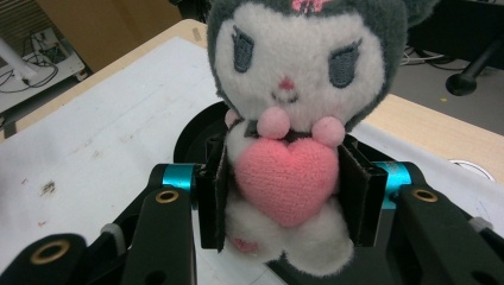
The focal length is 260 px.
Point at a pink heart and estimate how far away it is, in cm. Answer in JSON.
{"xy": [287, 181], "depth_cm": 7.4}
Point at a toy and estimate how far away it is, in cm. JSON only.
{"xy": [285, 125], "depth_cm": 7.8}
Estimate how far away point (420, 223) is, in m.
0.058
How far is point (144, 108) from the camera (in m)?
0.423
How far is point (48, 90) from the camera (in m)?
1.713
